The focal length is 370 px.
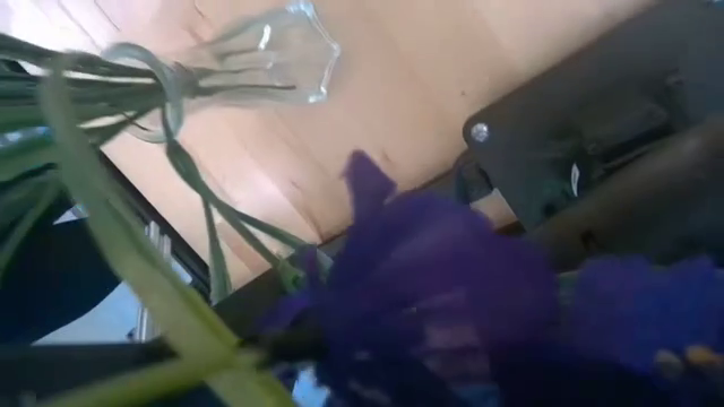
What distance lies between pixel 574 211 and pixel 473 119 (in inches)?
4.11

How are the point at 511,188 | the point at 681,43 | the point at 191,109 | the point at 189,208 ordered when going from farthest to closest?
1. the point at 189,208
2. the point at 191,109
3. the point at 511,188
4. the point at 681,43

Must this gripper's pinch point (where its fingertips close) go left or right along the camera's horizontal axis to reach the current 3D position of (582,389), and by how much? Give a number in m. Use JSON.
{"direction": "right", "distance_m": 0.026}

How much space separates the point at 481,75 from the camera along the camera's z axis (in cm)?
20.2

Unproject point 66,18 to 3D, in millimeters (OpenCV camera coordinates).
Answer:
(-232, -142, 282)

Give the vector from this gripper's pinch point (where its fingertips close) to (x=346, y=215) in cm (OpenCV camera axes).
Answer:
(-2.2, -0.7, 16.8)

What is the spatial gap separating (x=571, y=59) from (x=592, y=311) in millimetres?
147

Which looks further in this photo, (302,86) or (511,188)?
(302,86)

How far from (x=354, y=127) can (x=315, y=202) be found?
0.238 feet

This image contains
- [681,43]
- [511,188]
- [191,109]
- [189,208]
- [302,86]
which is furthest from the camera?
[189,208]

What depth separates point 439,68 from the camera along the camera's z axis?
8.20 inches

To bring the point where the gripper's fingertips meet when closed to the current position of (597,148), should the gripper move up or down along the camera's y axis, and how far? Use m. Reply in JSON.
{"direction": "up", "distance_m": 0.040}

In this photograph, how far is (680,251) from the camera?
0.253 ft

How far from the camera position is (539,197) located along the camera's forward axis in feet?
0.644

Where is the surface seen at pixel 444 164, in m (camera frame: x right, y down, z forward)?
(0.053, -0.023, 0.234)

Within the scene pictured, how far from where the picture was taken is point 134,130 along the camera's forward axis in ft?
1.021

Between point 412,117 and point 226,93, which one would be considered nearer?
point 412,117

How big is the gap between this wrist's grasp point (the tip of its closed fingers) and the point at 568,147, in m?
0.128

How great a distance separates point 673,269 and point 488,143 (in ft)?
0.416

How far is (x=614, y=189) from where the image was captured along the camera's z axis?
9.5cm

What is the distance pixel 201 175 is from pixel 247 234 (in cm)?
6.4

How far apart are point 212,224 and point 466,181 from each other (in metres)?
0.237

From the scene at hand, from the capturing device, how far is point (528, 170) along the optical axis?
0.193m

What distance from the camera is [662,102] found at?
0.129m

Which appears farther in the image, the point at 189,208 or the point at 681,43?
the point at 189,208

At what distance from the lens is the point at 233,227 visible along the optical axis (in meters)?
0.329

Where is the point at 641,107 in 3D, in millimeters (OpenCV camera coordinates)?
(107, -35, 137)
